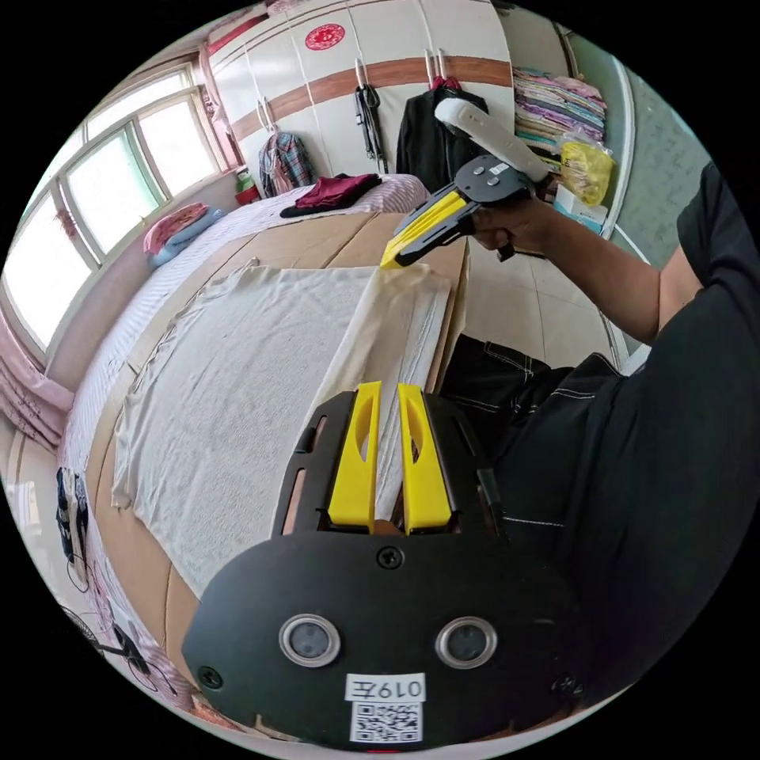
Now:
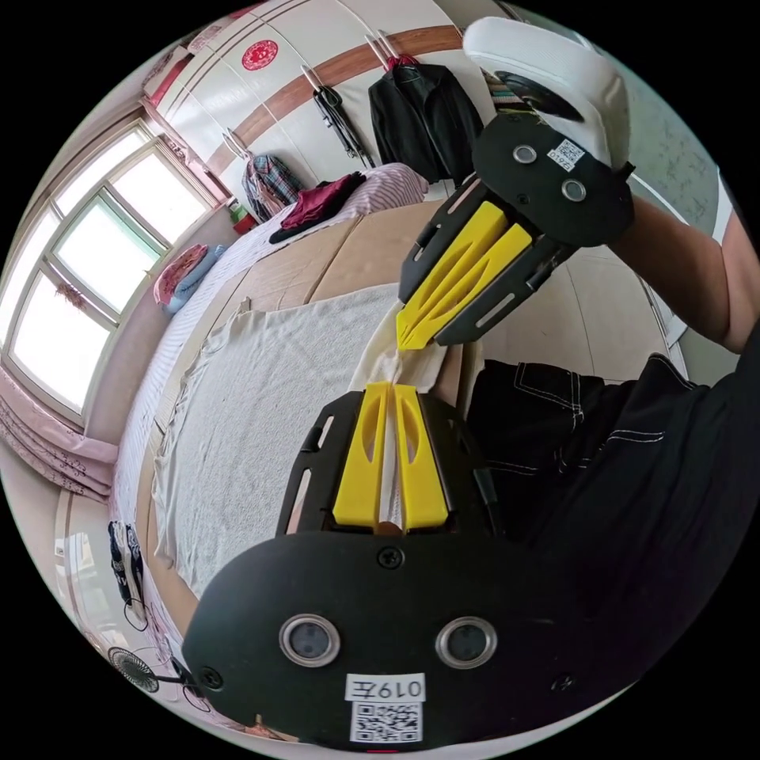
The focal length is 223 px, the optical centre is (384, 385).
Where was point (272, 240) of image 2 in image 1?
[283, 214]
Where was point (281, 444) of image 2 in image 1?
[291, 369]
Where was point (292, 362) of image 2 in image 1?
[308, 309]
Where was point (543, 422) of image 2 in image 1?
[503, 374]
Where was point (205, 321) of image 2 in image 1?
[199, 274]
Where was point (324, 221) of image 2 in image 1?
[339, 209]
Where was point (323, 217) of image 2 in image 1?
[339, 205]
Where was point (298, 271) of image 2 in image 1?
[313, 244]
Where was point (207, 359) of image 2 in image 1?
[204, 304]
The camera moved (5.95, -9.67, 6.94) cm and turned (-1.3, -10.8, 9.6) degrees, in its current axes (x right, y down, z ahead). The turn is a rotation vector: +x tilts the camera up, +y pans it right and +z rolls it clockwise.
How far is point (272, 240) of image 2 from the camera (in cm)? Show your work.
Same point in image 1: (283, 214)
Lens distortion: too large to triangulate
Depth by eye ≈ 83.7 cm
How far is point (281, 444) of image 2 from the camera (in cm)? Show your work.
Same point in image 1: (291, 369)
Lens distortion: too large to triangulate
Depth by eye ≈ 28.8 cm
